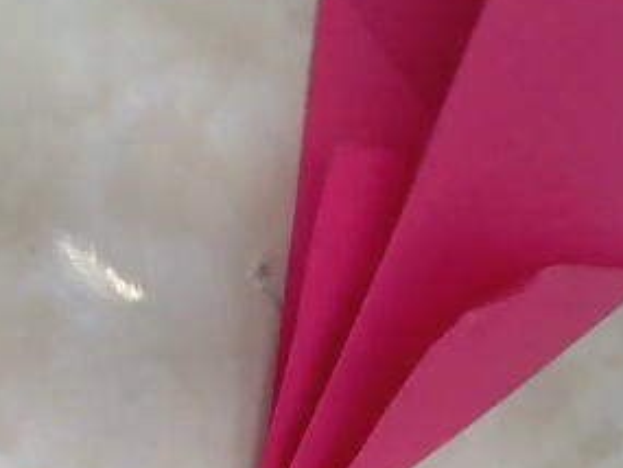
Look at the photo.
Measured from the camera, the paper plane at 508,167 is 18.7 centimetres away.
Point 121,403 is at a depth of 17.1 centimetres.
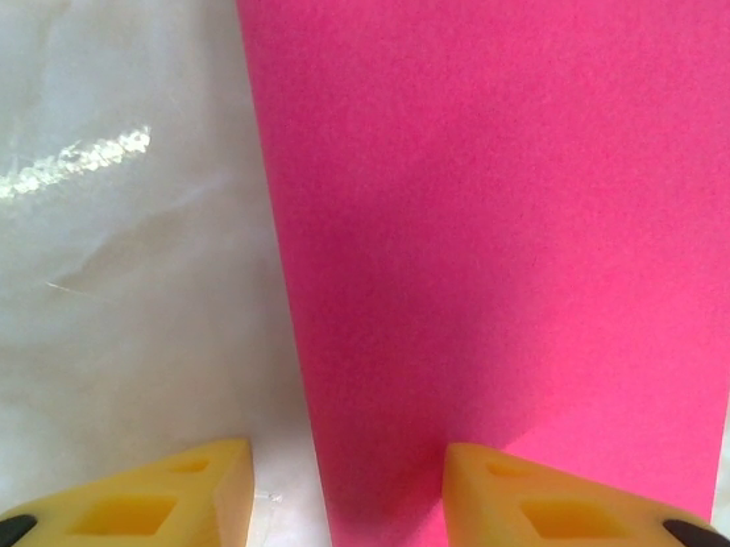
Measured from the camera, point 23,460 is 8.3 centimetres away.
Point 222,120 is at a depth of 7.3 centimetres.
